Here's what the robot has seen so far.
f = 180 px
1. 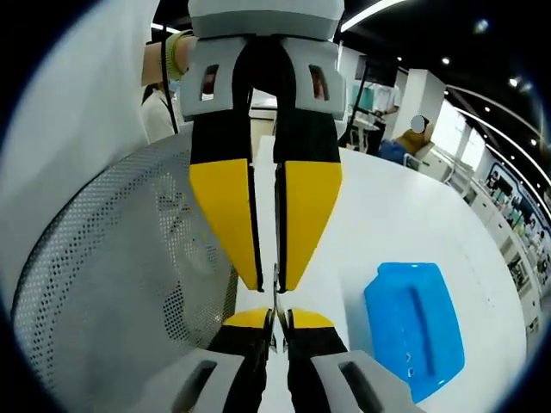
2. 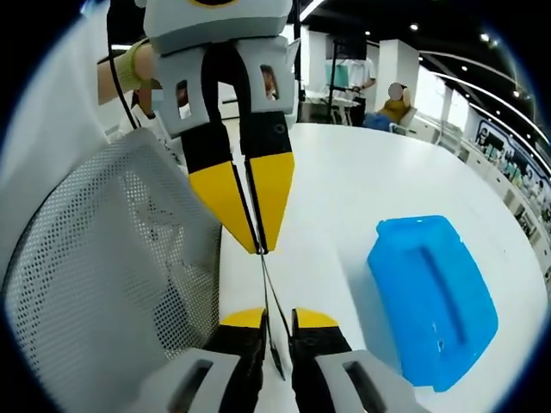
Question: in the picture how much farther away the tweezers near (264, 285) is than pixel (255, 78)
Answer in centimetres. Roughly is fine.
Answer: 9 cm.

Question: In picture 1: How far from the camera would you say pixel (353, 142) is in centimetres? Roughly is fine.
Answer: 212 cm.

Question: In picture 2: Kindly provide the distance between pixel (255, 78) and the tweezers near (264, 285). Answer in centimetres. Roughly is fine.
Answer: 16 cm.

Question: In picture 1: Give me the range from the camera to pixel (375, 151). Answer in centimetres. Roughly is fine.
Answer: 188 cm.

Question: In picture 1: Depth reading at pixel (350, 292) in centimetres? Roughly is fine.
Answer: 21 cm.

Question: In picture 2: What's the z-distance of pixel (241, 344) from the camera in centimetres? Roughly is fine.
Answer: 6 cm.

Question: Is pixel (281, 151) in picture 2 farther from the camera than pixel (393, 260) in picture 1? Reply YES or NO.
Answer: NO.

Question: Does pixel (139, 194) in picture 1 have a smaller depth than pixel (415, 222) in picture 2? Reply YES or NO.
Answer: YES.

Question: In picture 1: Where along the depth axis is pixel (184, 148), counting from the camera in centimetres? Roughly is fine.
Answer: 16 cm.

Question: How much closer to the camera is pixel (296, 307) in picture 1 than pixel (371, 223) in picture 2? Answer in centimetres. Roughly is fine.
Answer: 4 cm.

